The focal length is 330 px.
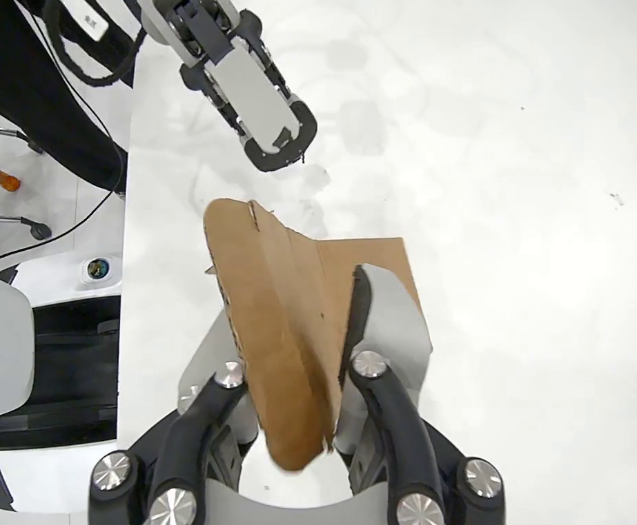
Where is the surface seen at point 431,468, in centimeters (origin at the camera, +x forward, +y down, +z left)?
(6.2, 4.1, -2.2)

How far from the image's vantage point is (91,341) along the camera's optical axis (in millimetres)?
711

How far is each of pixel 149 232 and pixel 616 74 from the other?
1.595 ft

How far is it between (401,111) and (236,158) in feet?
0.561

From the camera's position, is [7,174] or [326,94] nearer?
[326,94]

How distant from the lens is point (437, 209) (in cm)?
30.1

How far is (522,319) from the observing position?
0.867 ft

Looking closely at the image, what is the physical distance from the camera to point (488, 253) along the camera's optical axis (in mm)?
283

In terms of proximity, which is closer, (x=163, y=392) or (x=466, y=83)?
(x=163, y=392)

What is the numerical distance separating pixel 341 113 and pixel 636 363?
1.097ft

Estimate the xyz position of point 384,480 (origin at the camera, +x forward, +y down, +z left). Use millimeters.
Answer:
(64, 45, -13)

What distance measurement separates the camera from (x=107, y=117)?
1278 mm

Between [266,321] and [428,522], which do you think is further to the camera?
[266,321]

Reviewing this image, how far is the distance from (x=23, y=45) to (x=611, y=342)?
970 mm

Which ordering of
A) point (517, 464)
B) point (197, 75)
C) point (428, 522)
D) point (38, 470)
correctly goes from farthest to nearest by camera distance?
point (38, 470)
point (517, 464)
point (197, 75)
point (428, 522)

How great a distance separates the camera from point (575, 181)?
29.2 cm

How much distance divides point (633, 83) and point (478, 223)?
213 millimetres

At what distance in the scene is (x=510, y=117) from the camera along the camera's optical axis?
319mm

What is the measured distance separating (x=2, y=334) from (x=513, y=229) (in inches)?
19.94

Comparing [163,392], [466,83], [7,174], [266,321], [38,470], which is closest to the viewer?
[266,321]

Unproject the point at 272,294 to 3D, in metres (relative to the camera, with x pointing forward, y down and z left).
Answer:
(0.096, 0.010, 0.015)

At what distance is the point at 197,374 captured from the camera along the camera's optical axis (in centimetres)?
8.9

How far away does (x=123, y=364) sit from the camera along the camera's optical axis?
0.302 m
